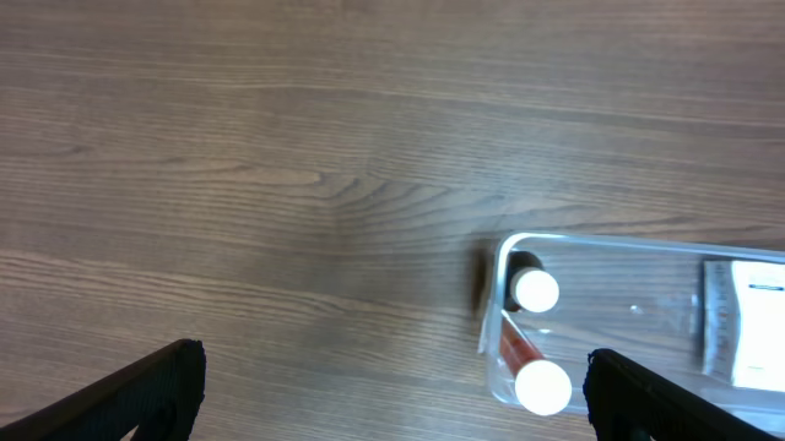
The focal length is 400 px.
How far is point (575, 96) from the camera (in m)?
0.399
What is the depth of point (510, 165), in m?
0.400
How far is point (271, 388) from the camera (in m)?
0.402
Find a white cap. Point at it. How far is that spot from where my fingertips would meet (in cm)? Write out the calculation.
Where the fingertips would meet: at (390, 363), depth ≈ 9.5 cm
White cap: at (543, 386), depth ≈ 25.5 cm
Forward = object depth - fingertip depth = 25.5 - 9.5 = 16.0 cm
Right of the fingertips ≈ 9.7 cm
Down from the fingertips ≈ 7.2 cm
Total distance = sqrt(forward^2 + right^2 + down^2) = sqrt(16.0^2 + 9.7^2 + 7.2^2) = 20.0 cm
